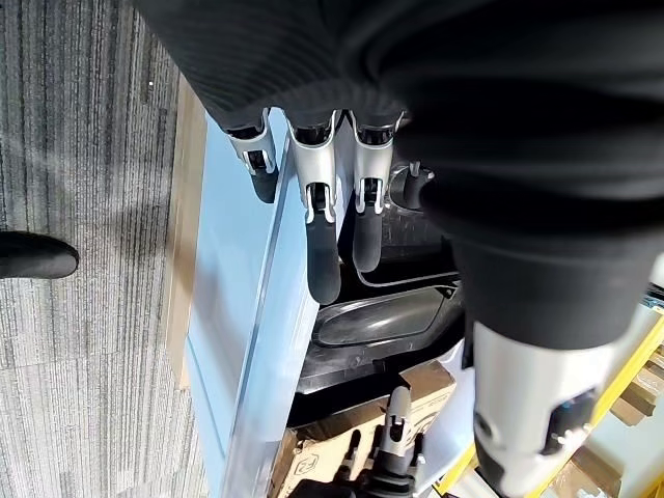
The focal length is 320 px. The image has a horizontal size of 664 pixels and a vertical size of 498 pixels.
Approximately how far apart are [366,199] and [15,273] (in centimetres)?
61.1

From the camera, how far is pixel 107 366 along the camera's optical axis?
66.5cm

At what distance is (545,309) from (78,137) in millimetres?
625

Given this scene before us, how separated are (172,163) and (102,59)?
0.526 ft

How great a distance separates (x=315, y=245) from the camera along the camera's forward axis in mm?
121

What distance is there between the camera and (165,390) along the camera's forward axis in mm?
768

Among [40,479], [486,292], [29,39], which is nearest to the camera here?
[486,292]

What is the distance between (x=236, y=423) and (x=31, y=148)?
516 millimetres

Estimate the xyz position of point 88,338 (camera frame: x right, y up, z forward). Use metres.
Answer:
(-0.477, -0.135, 0.621)

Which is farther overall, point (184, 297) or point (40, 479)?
point (40, 479)

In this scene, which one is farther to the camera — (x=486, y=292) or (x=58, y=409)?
(x=58, y=409)

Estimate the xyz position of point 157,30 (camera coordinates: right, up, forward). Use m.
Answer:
(-0.035, 0.046, 0.063)

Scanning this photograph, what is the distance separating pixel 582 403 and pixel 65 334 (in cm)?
76.9

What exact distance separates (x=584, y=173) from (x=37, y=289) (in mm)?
729

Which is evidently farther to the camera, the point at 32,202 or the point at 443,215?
the point at 32,202

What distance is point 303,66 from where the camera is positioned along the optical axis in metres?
0.064

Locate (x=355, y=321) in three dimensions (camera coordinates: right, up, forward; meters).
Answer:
(0.014, -0.045, 0.273)

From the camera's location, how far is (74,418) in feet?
2.223

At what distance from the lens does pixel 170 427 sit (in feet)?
2.734

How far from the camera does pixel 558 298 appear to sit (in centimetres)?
5.4

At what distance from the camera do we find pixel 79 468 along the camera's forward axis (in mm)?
737

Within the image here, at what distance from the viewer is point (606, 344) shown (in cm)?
5.7

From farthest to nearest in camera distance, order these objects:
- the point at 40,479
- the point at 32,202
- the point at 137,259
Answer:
1. the point at 40,479
2. the point at 137,259
3. the point at 32,202
